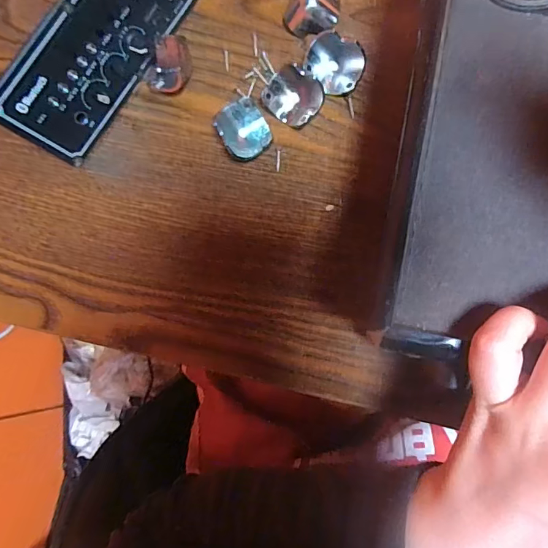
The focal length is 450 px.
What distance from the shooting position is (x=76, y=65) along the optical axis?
28.0 cm

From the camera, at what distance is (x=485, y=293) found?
16.4cm

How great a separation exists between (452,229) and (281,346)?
13.5cm

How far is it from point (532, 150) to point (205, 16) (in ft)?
0.79

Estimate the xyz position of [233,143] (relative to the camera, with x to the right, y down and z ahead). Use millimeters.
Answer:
(-22, -81, 282)

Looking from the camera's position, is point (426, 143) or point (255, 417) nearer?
point (426, 143)

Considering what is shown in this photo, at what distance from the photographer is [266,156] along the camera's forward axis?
289mm

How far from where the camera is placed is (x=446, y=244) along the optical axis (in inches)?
6.68

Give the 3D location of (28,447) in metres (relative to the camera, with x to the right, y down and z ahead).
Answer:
(-0.490, 0.354, 1.004)

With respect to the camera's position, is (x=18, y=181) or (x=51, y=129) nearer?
(x=51, y=129)

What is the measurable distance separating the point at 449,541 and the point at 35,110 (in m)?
0.30

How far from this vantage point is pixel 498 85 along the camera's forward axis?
0.562ft

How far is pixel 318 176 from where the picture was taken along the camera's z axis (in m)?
0.28

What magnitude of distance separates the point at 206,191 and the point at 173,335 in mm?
93

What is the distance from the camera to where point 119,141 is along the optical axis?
1.032ft

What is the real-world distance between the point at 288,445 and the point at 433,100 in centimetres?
31.6

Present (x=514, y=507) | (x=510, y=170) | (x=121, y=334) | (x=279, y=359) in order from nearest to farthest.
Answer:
(x=514, y=507), (x=510, y=170), (x=279, y=359), (x=121, y=334)

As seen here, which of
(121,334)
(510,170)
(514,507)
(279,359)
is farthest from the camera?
(121,334)

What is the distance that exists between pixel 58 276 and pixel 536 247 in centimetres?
28.0

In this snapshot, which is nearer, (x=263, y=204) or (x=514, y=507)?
(x=514, y=507)

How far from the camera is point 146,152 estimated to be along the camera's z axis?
30.8cm

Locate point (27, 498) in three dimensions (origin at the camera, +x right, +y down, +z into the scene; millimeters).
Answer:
(-500, 467, 1024)

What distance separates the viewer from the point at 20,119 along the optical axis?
27.7 centimetres
